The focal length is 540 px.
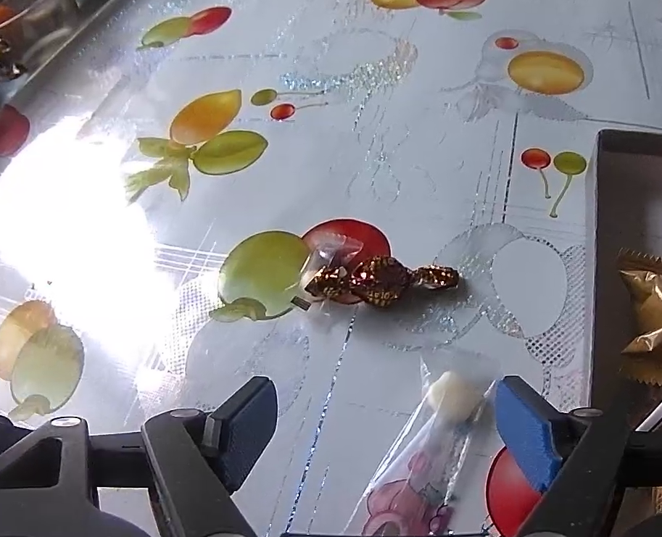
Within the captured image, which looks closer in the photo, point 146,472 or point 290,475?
point 146,472

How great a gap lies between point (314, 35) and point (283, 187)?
17.4 centimetres

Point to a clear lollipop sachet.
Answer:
(435, 450)

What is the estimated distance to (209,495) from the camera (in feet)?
0.23

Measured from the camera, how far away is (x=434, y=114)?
0.33 m

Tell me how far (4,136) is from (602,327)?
47.9cm

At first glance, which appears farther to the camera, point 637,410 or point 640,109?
point 640,109

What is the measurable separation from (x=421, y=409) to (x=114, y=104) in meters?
0.36

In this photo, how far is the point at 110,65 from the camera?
46.5 centimetres

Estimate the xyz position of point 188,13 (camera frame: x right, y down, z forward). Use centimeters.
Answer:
(-15.0, -25.8, 49.6)

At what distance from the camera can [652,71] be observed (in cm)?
32.3

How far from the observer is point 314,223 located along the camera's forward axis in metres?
0.30

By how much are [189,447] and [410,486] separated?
0.14 metres

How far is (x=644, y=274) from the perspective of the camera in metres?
0.20

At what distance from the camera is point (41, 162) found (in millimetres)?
395

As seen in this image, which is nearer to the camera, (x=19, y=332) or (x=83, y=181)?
(x=19, y=332)

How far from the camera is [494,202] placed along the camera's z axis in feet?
0.93

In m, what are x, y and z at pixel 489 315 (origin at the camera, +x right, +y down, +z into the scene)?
(0.074, 0.022, 0.245)
